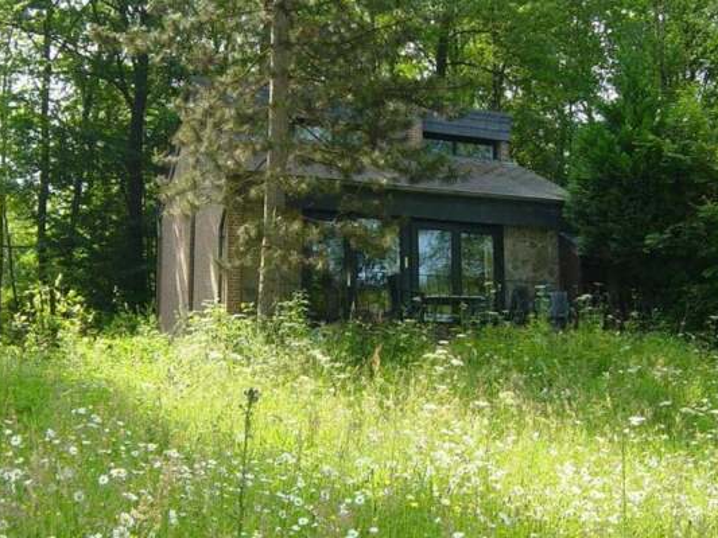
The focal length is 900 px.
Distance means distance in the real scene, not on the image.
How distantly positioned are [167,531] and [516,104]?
3007 cm

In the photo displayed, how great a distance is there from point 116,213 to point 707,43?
17950 mm

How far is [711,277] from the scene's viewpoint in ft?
52.4

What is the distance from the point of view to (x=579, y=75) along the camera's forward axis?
29.9 m

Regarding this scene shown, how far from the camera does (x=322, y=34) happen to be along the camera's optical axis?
13.6 meters

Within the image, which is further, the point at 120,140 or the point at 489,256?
the point at 120,140

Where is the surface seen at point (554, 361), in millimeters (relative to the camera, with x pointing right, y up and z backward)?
(2318, -1095, -10643)

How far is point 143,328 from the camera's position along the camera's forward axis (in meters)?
15.2

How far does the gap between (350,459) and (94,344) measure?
806 cm

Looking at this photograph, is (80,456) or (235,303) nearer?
(80,456)

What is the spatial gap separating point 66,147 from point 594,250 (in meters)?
17.4

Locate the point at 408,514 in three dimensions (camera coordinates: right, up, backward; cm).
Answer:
(26, -126, -462)

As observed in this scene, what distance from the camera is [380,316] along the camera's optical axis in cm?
1601

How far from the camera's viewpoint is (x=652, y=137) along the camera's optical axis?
1647 centimetres

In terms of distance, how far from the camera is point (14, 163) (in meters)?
28.1

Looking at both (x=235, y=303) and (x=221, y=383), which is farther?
(x=235, y=303)

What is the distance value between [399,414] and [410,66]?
24059 millimetres

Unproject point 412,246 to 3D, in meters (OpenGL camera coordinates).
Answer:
(1.09, 0.45, -18.15)

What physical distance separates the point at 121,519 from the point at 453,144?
2075cm

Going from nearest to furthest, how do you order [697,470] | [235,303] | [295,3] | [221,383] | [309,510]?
[309,510] → [697,470] → [221,383] → [295,3] → [235,303]

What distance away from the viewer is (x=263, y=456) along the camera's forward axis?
566 cm

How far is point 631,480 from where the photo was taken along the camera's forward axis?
18.9ft

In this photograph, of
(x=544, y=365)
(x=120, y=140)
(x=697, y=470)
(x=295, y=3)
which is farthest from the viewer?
(x=120, y=140)
